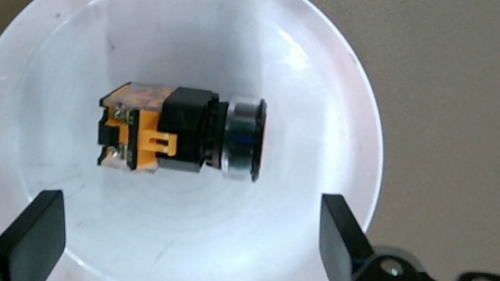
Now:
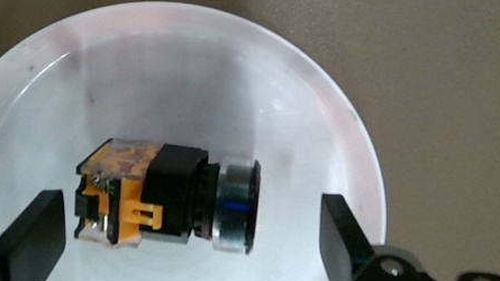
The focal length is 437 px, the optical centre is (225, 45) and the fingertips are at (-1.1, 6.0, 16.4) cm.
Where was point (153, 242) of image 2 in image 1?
[168, 169]
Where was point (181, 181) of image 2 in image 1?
[193, 113]
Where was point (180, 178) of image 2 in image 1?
[192, 110]
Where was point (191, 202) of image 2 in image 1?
[203, 134]
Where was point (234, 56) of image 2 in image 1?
[243, 6]
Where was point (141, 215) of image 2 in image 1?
[157, 143]
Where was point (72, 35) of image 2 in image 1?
out of view
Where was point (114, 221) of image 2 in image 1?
[133, 149]
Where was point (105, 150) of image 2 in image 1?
[124, 89]
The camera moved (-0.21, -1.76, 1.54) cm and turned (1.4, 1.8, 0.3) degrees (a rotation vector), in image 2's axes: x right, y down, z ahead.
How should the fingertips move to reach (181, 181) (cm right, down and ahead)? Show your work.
In image 1: (193, 113)
Lens distortion: small
With the camera's turn undone = (193, 113) rotated by (-1.4, -1.8, -0.3) degrees = (179, 124)
Shift in y = 124 - 181 = -57 px
Pixels from centre = 124 - 45 = 79 px
Depth = (focal length * move down - pixels from centre * move ahead) / shift = (437 * (-1.76) - 79 * 1.54) / (-57) = (-769.12 - 121.66) / (-57) = -890.78 / (-57) = 15.6 cm
Right of the camera = (x - centre x) * depth / focal length = (181 - 225) * 15.6 / 437 = -1.6 cm
Down from the camera = (y - centre y) * depth / focal length = (181 - 45) * 15.6 / 437 = 4.9 cm
From the fingertips = (right, down, depth) - fingertips = (-1.6, 4.9, 15.6) - (-1.1, 6.0, 16.4) = (-0.5, -1.1, -0.8) cm
Between the fingers? maybe
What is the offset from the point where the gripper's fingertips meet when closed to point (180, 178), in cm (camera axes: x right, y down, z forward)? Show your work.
In image 1: (192, 110)
Lens distortion: small
With the camera's turn undone = (192, 110) rotated by (-1.4, -1.8, -0.3) degrees = (178, 121)
Shift in y = 121 - 178 = -57 px
Pixels from centre = 121 - 45 = 76 px
Depth = (focal length * move down - pixels from centre * move ahead) / shift = (437 * (-1.76) - 76 * 1.54) / (-57) = (-769.12 - 117.04) / (-57) = -886.16 / (-57) = 15.5 cm
Right of the camera = (x - centre x) * depth / focal length = (180 - 225) * 15.5 / 437 = -1.6 cm
Down from the camera = (y - centre y) * depth / focal length = (178 - 45) * 15.5 / 437 = 4.7 cm
From the fingertips = (right, down, depth) - fingertips = (-1.6, 4.7, 15.5) - (-1.1, 6.0, 16.4) = (-0.5, -1.3, -0.9) cm
Between the fingers? maybe
